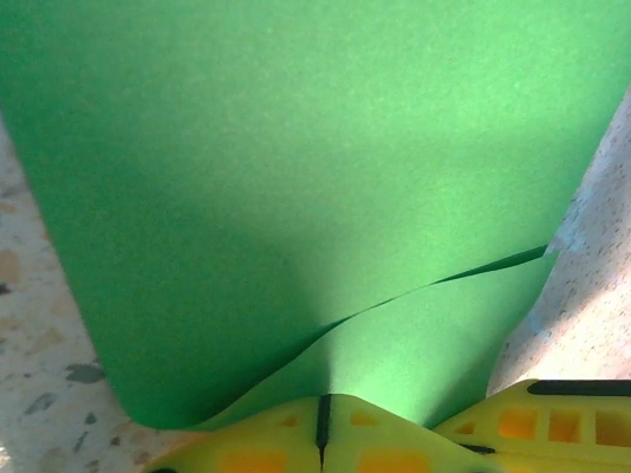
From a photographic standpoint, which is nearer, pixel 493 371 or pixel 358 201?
pixel 358 201

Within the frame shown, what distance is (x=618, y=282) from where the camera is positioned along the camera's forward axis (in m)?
0.18

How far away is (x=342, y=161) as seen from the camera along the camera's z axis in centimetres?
6.5

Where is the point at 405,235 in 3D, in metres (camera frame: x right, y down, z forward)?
(0.016, 0.000, 0.081)

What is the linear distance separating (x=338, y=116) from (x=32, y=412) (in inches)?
2.11

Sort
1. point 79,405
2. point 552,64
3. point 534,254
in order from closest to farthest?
point 79,405
point 552,64
point 534,254

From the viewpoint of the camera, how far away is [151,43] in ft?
0.15

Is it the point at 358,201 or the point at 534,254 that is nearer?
the point at 358,201

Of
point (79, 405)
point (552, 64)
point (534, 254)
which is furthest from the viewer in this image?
point (534, 254)

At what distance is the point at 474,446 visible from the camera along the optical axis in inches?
4.88

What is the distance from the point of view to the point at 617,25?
89 millimetres

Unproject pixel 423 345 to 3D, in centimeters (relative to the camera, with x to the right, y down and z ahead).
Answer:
(2.4, 2.5, 10.3)

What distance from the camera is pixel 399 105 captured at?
2.62 inches

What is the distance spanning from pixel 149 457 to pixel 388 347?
4.9 cm

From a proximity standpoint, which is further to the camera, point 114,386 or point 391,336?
point 391,336

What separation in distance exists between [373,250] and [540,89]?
4.3 centimetres

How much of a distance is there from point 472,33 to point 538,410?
0.341ft

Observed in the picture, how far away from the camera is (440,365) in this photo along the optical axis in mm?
113

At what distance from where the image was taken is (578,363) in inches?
8.14

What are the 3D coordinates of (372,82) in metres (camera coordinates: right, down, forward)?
(0.008, -0.021, 0.062)

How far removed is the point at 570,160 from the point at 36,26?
4.15 inches

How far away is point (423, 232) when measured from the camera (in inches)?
3.30

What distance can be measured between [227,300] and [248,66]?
31mm
